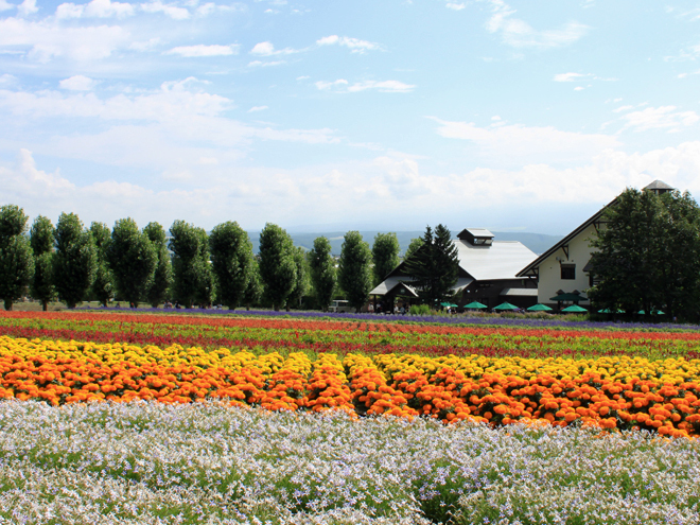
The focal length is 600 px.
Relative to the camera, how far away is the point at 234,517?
14.5ft

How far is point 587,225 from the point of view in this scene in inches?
1596

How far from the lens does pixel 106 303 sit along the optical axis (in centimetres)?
4852

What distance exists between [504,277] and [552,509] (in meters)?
47.5

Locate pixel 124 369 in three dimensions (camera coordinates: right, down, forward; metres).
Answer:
(-3.80, 1.82, 10.51)

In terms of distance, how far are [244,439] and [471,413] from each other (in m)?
3.43

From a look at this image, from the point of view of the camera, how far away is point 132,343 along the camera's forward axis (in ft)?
48.5

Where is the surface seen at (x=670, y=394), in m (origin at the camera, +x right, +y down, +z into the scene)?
(4.35, 1.78, 7.82)

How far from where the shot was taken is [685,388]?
27.1ft

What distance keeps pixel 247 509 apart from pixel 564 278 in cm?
4101

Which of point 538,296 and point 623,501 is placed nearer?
point 623,501

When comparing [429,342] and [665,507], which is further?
[429,342]

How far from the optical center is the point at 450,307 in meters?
41.4

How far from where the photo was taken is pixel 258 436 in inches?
249

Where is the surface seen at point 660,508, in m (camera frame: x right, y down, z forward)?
(2.20, 1.75, 4.09)

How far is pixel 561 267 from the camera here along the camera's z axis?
42.2 m

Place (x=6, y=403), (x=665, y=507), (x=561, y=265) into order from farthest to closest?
(x=561, y=265), (x=6, y=403), (x=665, y=507)

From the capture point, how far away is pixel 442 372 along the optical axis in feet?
30.7

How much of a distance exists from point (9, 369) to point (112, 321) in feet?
34.9

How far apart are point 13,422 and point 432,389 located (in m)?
5.12

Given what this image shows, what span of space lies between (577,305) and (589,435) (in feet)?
110

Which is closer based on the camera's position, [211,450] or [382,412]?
[211,450]

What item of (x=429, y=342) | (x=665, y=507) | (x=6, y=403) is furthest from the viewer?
(x=429, y=342)
